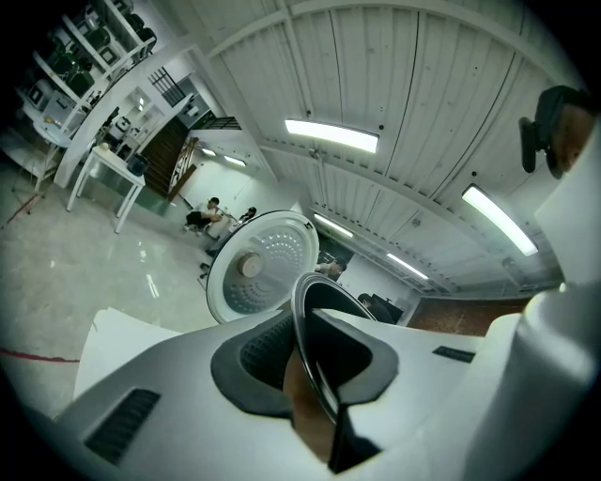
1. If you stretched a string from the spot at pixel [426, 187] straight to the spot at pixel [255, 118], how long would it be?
They're about 3.22 meters apart.
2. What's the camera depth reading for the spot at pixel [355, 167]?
It's 2.01 meters away.
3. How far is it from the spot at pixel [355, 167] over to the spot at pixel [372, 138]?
About 0.93 meters, straight-line.
